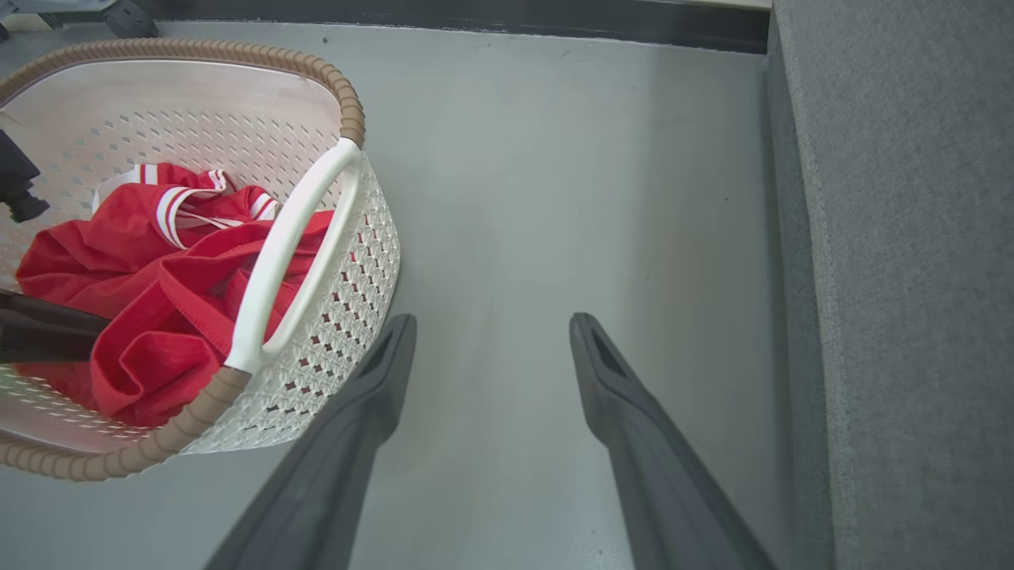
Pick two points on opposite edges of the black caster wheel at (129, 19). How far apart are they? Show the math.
Real size ~ 5.5 cm
Edges: (104, 19), (151, 19)
Apparent size = 151 - 104 = 47 px
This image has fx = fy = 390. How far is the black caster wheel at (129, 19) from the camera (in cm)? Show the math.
Depth = focal length * real size / apparent size = 390 * 5.5 / 47 = 45.6 cm
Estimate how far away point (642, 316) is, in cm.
29.0
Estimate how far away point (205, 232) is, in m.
0.298
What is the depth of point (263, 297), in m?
0.140
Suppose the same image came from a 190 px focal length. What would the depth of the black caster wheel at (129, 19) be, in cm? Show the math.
Depth = focal length * real size / apparent size = 190 * 5.5 / 47 = 22.2 cm
